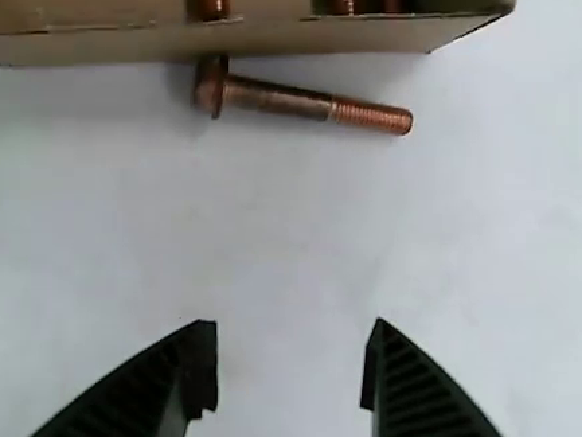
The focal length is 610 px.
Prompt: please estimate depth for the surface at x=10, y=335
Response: 208 mm

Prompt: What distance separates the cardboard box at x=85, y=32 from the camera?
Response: 163 mm

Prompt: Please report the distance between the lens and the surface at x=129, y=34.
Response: 168 mm

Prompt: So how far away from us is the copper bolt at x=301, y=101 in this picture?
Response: 208 mm

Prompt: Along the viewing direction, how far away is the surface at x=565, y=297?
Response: 234 mm

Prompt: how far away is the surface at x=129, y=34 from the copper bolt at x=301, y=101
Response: 63 mm

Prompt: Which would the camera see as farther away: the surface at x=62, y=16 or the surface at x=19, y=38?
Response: the surface at x=62, y=16

